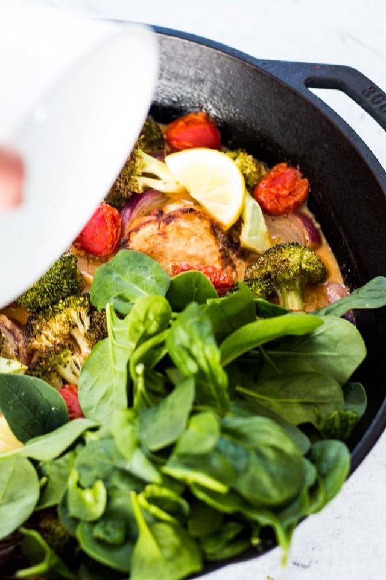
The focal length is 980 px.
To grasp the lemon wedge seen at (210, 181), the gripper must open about 3.1cm.
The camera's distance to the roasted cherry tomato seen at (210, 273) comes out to 52.4cm.
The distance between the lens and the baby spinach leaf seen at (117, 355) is 43.8cm.
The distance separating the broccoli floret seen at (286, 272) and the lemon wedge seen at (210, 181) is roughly 7.1cm.
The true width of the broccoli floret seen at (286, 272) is 4.4cm.
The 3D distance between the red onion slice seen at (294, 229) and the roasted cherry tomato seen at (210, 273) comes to 6.6cm.
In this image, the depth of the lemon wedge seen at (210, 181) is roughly 54.5cm.
